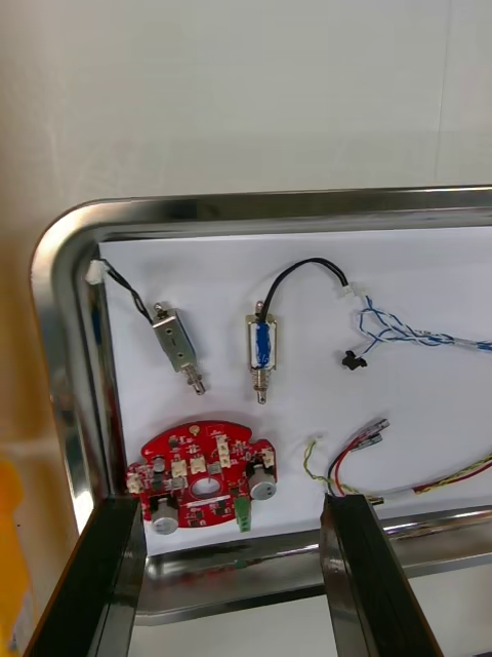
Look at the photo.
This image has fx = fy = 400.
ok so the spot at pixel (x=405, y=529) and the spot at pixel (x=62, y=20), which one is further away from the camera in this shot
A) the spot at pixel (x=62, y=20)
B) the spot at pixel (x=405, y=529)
B)
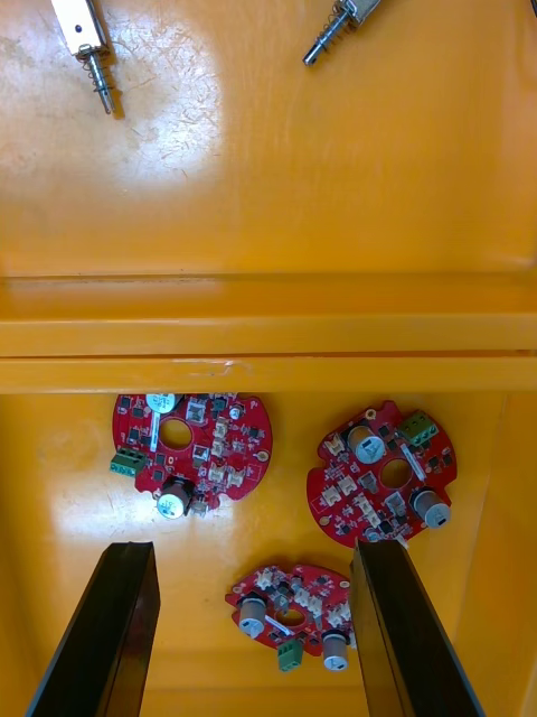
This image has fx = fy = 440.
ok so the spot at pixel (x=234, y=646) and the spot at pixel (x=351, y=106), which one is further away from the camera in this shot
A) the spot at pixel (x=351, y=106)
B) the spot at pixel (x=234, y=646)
B)
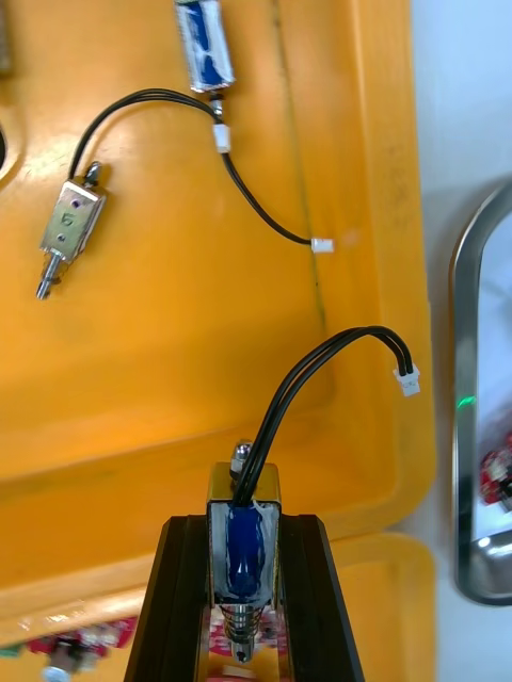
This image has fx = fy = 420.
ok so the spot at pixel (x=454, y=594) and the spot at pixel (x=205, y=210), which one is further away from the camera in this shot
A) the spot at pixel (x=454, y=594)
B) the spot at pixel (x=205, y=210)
A)
